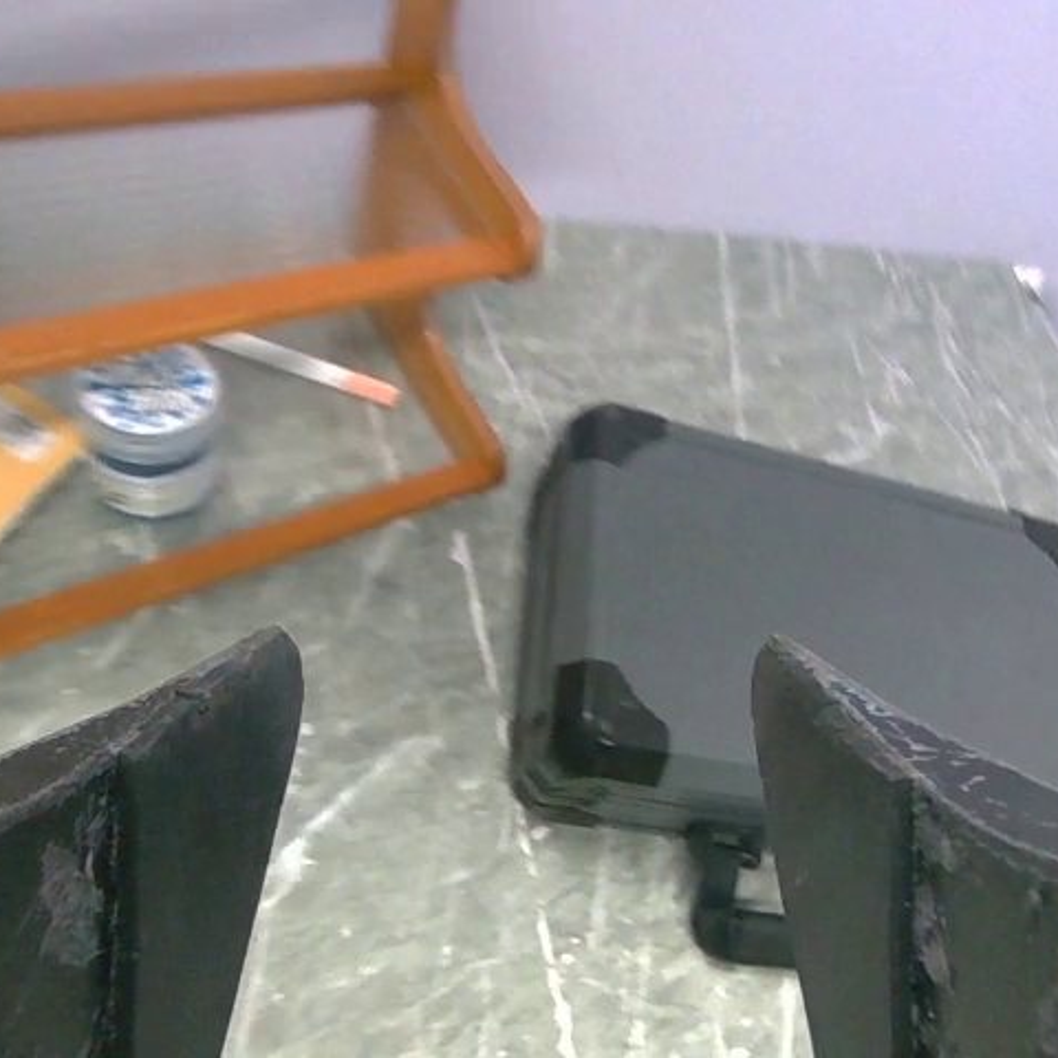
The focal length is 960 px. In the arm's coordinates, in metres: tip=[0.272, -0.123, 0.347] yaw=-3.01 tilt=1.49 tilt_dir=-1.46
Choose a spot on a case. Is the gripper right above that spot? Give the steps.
Case: at (713, 541)
Spot straight below the gripper: (301, 981)
Offset right in the picture ≈ 0.163 m
Offset up in the picture ≈ 0.203 m
Picture right, in the arm's axes = (cos(yaw), sin(yaw)) = (cos(-3.01), sin(-3.01)) = (-0.991, -0.131)
Picture up, in the arm's axes = (-sin(yaw), cos(yaw)) = (0.131, -0.991)
Move = offset right × picture right + offset up × picture up = 0.163 × (-0.991, -0.131) + 0.203 × (0.131, -0.991) = (-0.135, -0.223) m
New position = tip + move = (0.272, -0.123) + (-0.135, -0.223) = (0.137, -0.346) m
Distance to move = √((-0.135)² + (-0.223)²) = 0.261 m
Lined up (within 0.02 m)? 0.261 ≥ 0.02, so no
